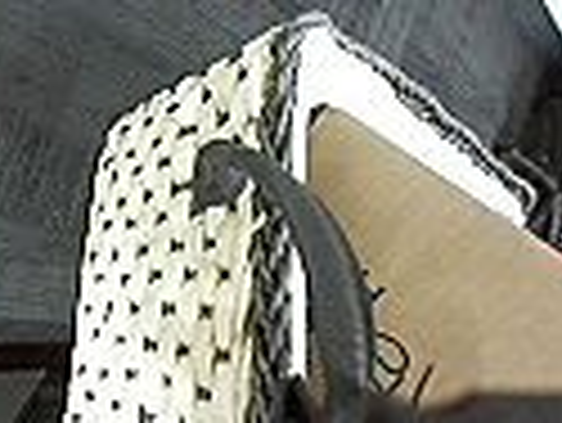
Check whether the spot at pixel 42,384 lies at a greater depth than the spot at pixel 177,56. no
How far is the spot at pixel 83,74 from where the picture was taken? 63.4 centimetres
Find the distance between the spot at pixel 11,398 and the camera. 42.8 centimetres
